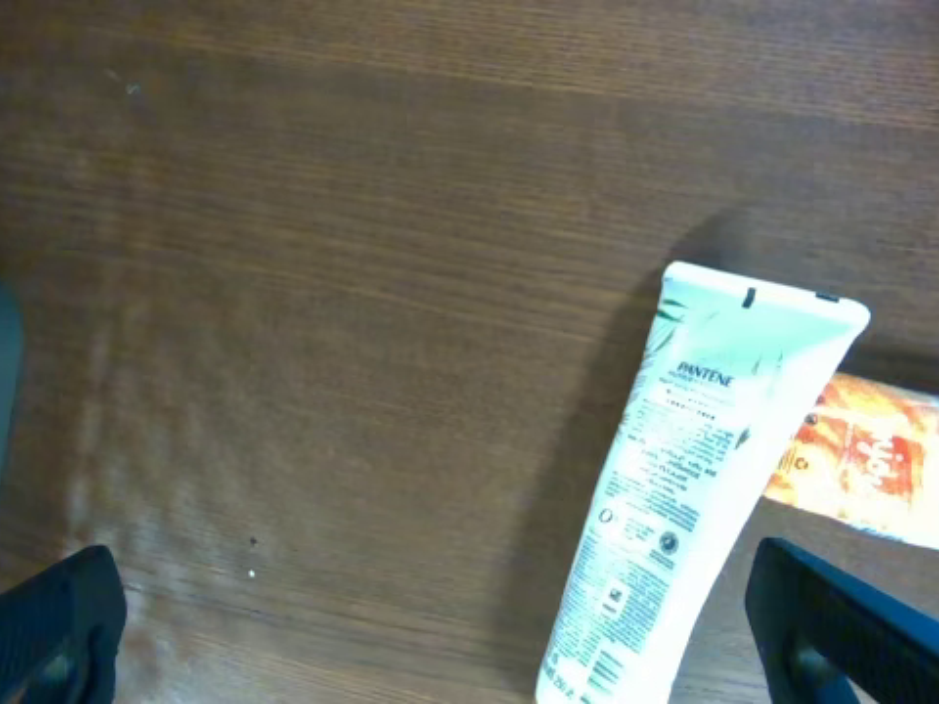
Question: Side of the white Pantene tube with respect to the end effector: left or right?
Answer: For alignment with the white Pantene tube, the direction of travel is right.

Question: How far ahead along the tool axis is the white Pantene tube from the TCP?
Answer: The approach-axis offset between the TCP and the white Pantene tube is 13.9 cm.

